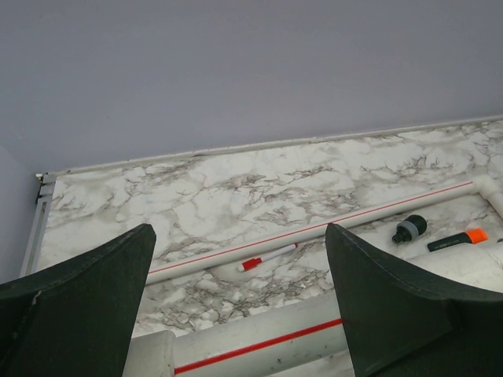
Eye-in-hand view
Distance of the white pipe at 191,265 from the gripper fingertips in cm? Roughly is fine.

approx 40 cm

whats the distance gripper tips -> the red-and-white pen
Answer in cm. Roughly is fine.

The red-and-white pen is 40 cm away.

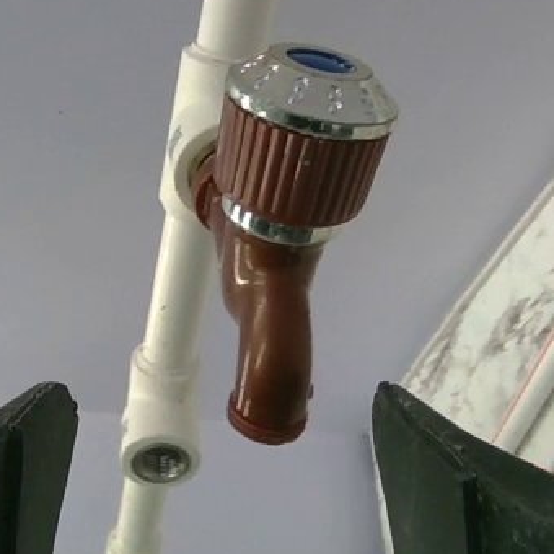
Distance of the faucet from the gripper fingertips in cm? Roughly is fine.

approx 5 cm

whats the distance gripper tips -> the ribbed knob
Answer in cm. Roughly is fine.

The ribbed knob is 7 cm away.

